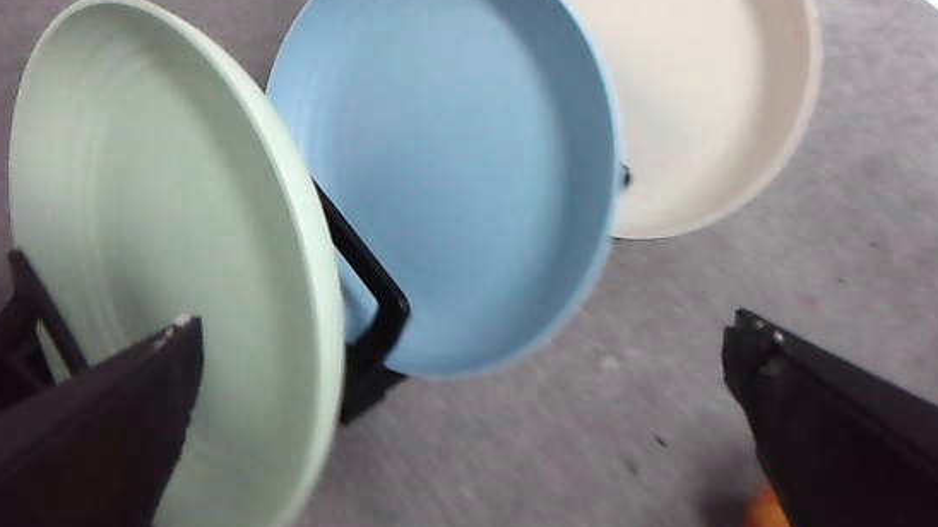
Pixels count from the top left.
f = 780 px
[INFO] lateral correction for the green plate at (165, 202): Left.
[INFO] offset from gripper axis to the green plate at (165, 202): Left 0.121 m / down 0.045 m.
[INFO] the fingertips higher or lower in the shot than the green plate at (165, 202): Lower.
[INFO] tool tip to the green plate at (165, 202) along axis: 0.174 m.
